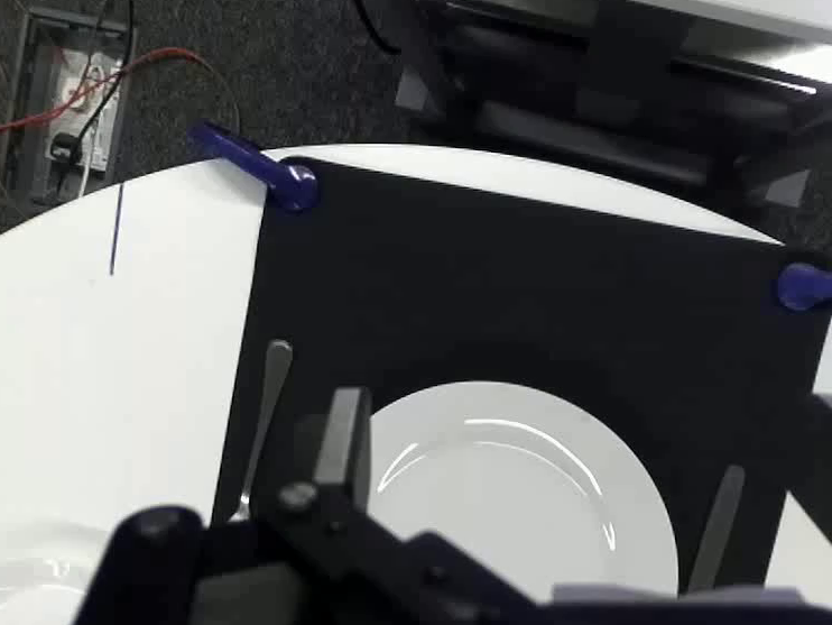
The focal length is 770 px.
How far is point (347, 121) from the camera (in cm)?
127.9
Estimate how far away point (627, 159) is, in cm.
115.4
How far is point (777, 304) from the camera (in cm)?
48.7
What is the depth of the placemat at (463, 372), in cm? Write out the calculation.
True span ≈ 36.4 cm
Edges: (243, 335), (787, 427)
Apparent span = √((787 - 243)² + (427 - 335)²) = 552 px
Distance from the camera = focal length × true span / apparent span = 770 × 36.4 / 552 = 50.8 cm
